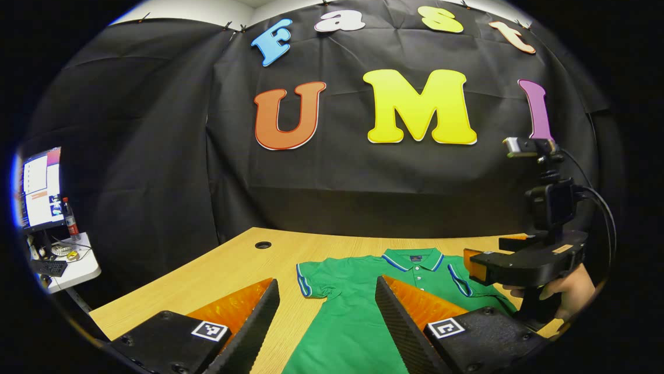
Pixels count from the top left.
When the surface at (412, 247) and the surface at (375, 217) are compared by camera distance, the farther is the surface at (375, 217).
The surface at (420, 79) is at a depth of 17.8 inches.
From the lens, the surface at (182, 167) is about 22.8 inches away.
The surface at (434, 275) has a depth from the camera of 13.2 inches.
The camera sees the surface at (393, 101) at a depth of 19.6 inches.
Along the camera's viewing axis, the surface at (473, 223) is 18.8 inches out.
